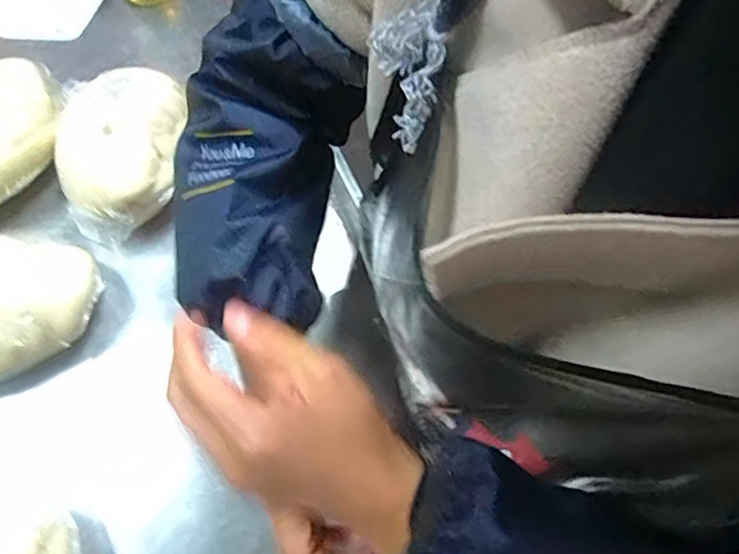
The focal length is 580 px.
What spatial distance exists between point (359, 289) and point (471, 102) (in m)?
0.38

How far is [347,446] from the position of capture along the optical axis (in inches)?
9.76

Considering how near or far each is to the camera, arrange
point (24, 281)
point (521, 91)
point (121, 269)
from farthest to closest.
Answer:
point (121, 269)
point (24, 281)
point (521, 91)

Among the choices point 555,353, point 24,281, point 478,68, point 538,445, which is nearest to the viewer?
point 478,68

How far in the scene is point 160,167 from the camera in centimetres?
52.5

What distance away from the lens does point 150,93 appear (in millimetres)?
530

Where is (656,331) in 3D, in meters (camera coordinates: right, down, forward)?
(0.108, 0.021, 0.243)

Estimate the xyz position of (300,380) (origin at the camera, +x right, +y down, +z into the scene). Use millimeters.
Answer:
(-31, 45, 252)

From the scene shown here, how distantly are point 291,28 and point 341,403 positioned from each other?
7.69 inches

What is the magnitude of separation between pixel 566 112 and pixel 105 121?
0.44m

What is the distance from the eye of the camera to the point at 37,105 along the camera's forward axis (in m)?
0.55

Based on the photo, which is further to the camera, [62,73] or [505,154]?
[62,73]

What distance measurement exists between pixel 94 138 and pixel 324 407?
38.2 cm

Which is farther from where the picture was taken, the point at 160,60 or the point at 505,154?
the point at 160,60

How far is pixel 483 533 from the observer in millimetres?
234

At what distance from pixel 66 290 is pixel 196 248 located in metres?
0.24

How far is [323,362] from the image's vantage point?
25.8cm

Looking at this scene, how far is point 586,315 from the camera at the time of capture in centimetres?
26.8

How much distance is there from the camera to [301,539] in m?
0.30

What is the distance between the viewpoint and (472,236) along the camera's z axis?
0.610 feet

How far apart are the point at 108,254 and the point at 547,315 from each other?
45.6cm

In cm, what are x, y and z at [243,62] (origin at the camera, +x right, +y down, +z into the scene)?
(-7.2, -12.3, 32.6)

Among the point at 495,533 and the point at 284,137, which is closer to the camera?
the point at 495,533
